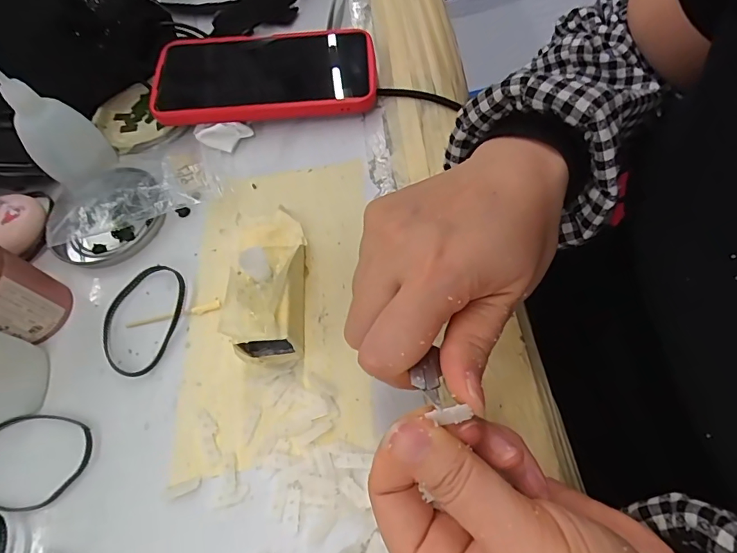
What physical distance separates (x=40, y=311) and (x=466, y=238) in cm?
25.7

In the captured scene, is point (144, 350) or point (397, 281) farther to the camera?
point (144, 350)

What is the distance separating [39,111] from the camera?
1.001 feet

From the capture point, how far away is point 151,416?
0.26 meters

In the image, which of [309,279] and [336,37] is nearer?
[309,279]

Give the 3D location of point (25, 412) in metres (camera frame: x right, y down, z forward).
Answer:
(-0.192, 0.076, 0.267)

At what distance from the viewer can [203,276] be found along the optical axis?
0.30 meters

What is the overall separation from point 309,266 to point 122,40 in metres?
0.25

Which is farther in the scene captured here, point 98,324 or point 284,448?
point 98,324

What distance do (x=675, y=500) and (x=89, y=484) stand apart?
27.7 centimetres

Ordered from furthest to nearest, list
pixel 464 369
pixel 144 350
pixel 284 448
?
pixel 144 350 → pixel 284 448 → pixel 464 369

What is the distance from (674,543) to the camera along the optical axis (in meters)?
0.18

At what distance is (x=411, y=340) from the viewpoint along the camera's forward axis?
165 millimetres

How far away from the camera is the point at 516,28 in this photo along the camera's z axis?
0.65 meters

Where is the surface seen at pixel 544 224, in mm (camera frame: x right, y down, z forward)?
(75, -22, 189)

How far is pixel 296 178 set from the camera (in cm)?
32.9

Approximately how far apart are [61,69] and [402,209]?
1.089ft

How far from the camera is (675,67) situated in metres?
0.27

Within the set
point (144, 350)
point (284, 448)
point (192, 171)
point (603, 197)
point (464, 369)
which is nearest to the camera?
point (464, 369)

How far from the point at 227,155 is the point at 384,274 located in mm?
217

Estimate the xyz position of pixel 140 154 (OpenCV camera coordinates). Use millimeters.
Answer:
(-171, -92, 349)

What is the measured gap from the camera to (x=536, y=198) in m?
0.19
